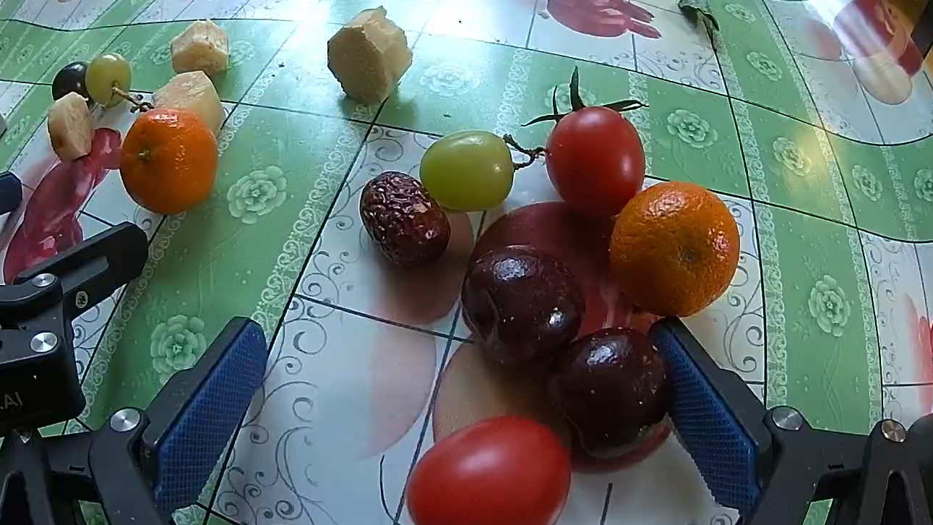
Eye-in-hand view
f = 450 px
depth at the stemmed tomato at column 595, row 161: 11.9 centimeters
depth at the wrinkly red date at column 405, row 219: 11.6 centimeters
depth at the red tomato at column 488, row 488: 7.1 centimeters
the wrinkly red date at column 405, row 219 longest dimension: 2.9 centimeters
